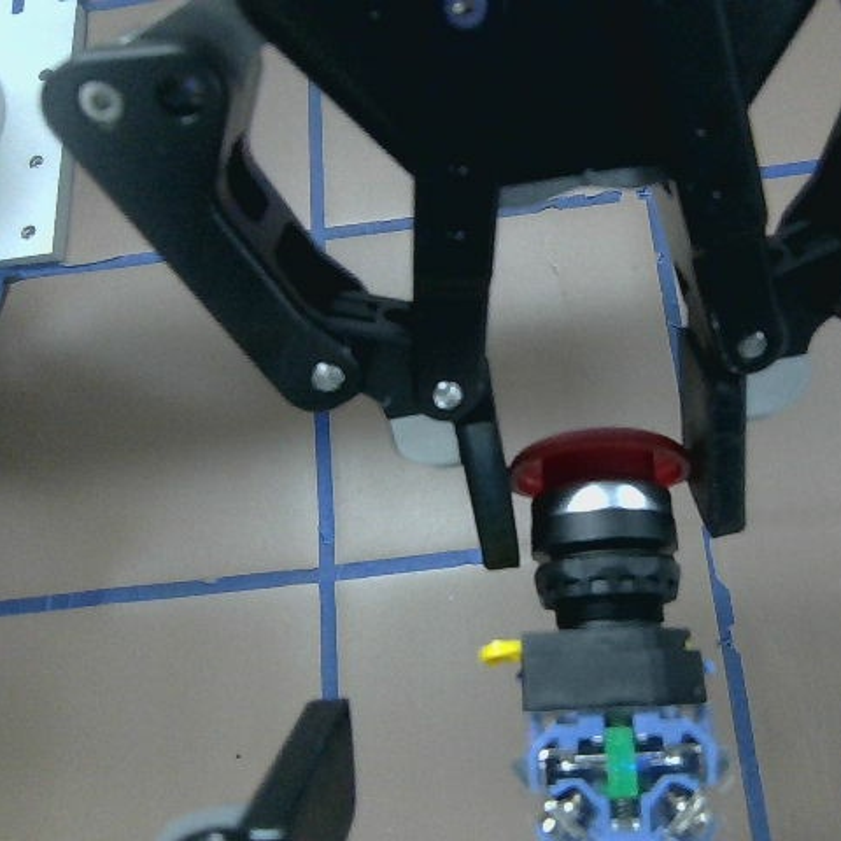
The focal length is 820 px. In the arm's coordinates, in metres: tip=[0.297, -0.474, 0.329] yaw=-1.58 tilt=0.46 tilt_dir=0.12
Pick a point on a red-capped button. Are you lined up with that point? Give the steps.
Red-capped button: pixel (591, 454)
Spot straight below the gripper: (594, 714)
Offset right in the picture ≈ 0.002 m
Offset up in the picture ≈ 0.047 m
Picture right, in the arm's axes = (cos(yaw), sin(yaw)) = (cos(-1.58), sin(-1.58)) = (-0.009, -1.000)
Picture up, in the arm's axes = (-sin(yaw), cos(yaw)) = (1.000, -0.009)
Move = offset right · picture right + offset up · picture up = 0.002 · (-0.009, -1.000) + 0.047 · (1.000, -0.009) = (0.047, -0.002) m
Target = tip + move = (0.297, -0.474) + (0.047, -0.002) = (0.344, -0.476) m
Length of the move = √(0.047² + (-0.002)²) = 0.047 m
Lined up (within 0.02 m)? 0.047 ≥ 0.02, so no
